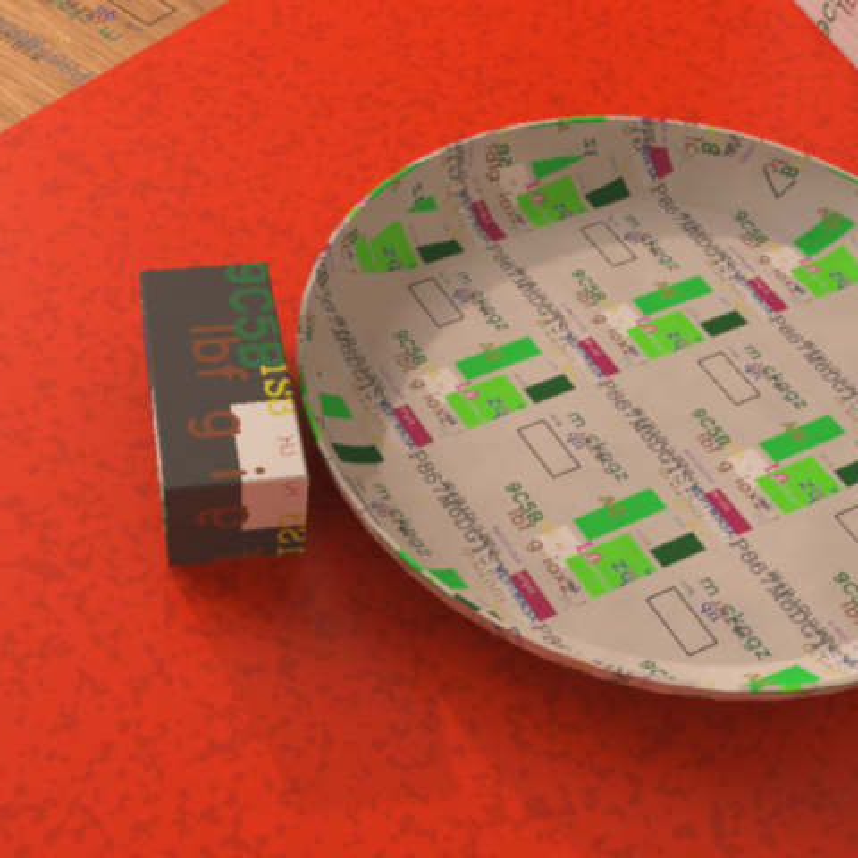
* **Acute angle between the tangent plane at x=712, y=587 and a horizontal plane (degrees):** 0°
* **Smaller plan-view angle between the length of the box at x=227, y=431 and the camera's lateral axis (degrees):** 79°
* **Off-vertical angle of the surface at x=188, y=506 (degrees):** 0°
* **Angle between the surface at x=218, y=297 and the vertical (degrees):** 90°
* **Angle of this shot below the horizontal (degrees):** 49°
